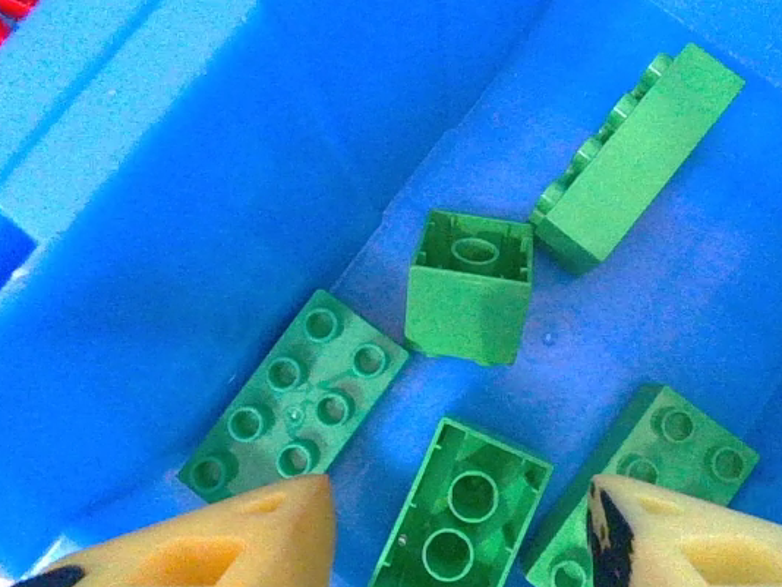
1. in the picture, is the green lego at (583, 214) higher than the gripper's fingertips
Yes.
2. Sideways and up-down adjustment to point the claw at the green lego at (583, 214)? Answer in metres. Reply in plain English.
Shift it 0.03m right and 0.02m up.
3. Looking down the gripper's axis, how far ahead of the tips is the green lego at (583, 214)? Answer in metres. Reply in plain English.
About 0.07m along the axis.
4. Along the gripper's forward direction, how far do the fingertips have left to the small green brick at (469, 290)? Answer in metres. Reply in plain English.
0.06m ahead.
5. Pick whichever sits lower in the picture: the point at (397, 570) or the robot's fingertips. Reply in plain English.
The point at (397, 570) is lower in the picture.
